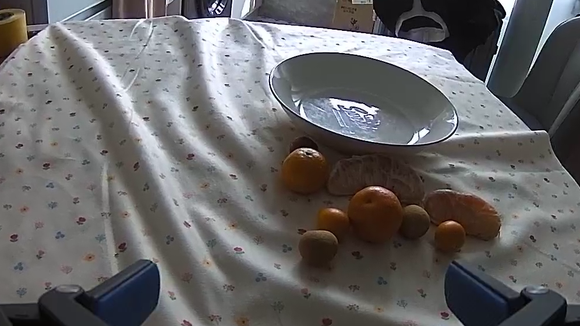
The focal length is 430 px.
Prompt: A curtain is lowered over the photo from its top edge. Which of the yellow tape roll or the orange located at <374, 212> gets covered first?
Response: the yellow tape roll

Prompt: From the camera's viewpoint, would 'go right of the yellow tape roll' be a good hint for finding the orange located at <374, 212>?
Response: yes

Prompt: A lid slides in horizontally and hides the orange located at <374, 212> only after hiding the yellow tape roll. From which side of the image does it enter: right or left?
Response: left

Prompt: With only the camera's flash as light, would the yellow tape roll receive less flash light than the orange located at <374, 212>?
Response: yes

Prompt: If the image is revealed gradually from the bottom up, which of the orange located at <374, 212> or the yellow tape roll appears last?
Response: the yellow tape roll

